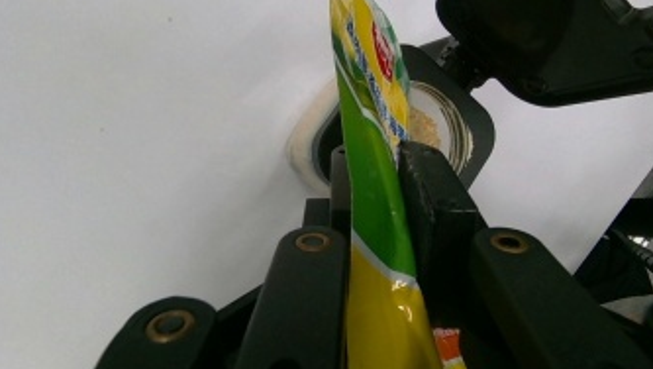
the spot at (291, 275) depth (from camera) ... 69 mm.
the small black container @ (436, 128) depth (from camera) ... 203 mm.
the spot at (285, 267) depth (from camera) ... 71 mm.
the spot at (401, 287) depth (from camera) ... 82 mm.
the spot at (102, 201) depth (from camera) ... 235 mm.
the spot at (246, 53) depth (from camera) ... 248 mm.
